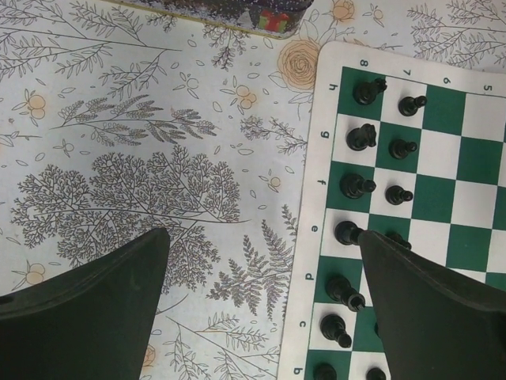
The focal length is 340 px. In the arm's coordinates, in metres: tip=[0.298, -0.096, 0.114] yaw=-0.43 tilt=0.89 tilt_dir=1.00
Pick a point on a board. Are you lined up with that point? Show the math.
Board: at (500, 218)
Spot straight below the gripper: (243, 219)
Error right in the picture: about 0.221 m
Error up in the picture: about -0.001 m
Picture right, in the arm's axes = (cos(yaw), sin(yaw)) = (cos(-0.43), sin(-0.43)) = (0.909, -0.417)
Picture up, in the arm's axes = (-sin(yaw), cos(yaw)) = (0.417, 0.909)
Move = error right * picture right + error up * picture up = 0.221 * (0.909, -0.417) + (-0.001) * (0.417, 0.909) = (0.200, -0.093) m
Target = tip + move = (0.298, -0.096) + (0.200, -0.093) = (0.498, -0.189) m
Distance to move = sqrt(0.200^2 + (-0.093)^2) = 0.221 m
Lined up (within 0.02 m)? 0.221 >= 0.02, so no
